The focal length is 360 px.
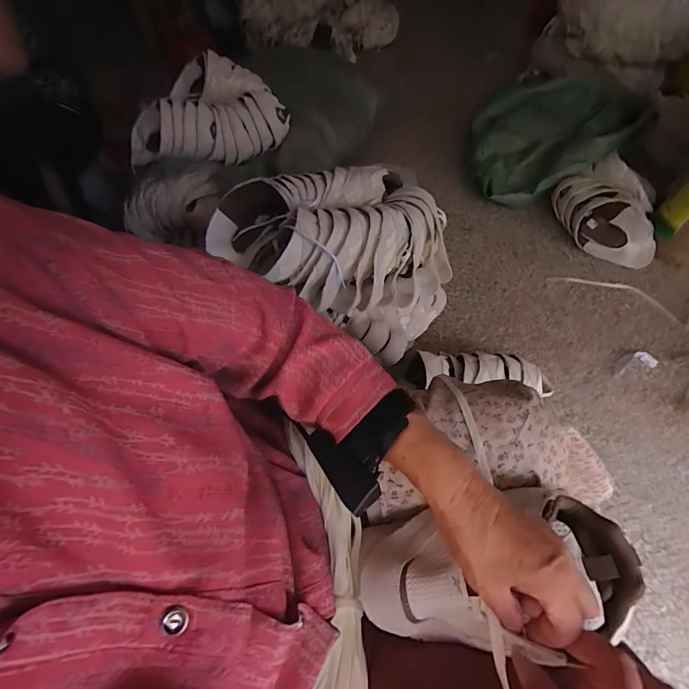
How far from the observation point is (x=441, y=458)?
10.41 inches

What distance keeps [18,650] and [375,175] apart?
0.747 metres

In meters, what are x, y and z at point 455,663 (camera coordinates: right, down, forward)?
(0.089, 0.257, 0.296)

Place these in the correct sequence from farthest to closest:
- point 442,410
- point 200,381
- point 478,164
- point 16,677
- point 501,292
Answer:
point 478,164
point 501,292
point 442,410
point 200,381
point 16,677

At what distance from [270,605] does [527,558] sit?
0.173m

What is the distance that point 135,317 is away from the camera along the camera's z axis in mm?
216

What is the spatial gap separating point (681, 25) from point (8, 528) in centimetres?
187.7

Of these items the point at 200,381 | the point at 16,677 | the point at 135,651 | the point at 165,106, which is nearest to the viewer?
the point at 16,677

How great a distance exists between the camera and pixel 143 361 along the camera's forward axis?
20.7 centimetres

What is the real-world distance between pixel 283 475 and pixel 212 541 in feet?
0.433

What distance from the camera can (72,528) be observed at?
17.3 cm

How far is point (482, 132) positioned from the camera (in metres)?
1.070

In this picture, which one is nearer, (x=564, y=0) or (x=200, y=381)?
(x=200, y=381)

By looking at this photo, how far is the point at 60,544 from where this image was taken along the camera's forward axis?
16.8 cm

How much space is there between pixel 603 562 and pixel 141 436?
351mm

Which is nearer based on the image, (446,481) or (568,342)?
(446,481)

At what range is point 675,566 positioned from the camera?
66.1 cm

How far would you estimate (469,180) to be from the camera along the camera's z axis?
115.7 centimetres

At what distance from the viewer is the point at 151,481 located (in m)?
0.204

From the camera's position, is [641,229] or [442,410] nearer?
[442,410]

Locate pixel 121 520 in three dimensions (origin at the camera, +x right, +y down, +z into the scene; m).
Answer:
(-0.111, 0.087, 0.180)

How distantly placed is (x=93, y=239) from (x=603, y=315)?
42.99 inches

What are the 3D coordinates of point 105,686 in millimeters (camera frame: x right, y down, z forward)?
(-110, 157, 169)
